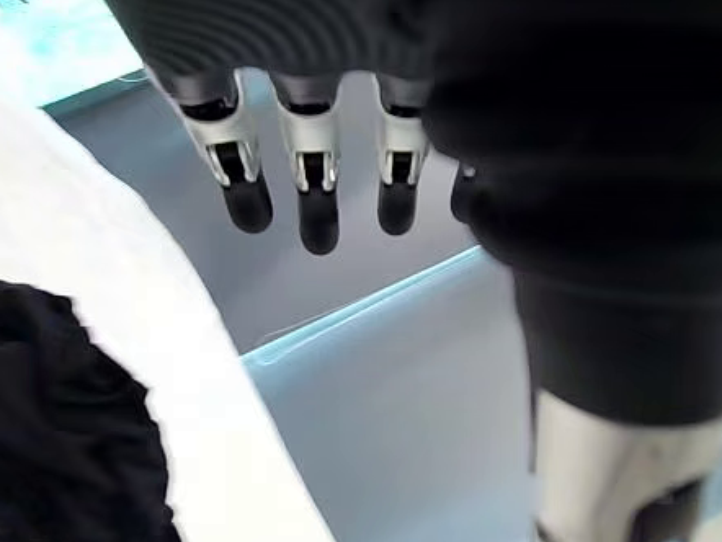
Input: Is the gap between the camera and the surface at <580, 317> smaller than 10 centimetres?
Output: Yep.
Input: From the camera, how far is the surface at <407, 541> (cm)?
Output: Around 141.2 centimetres.
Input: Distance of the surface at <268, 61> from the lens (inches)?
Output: About 3.4 inches from the camera.
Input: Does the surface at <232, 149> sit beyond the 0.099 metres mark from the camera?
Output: Yep.
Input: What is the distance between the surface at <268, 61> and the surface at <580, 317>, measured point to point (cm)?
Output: About 6.5 centimetres.
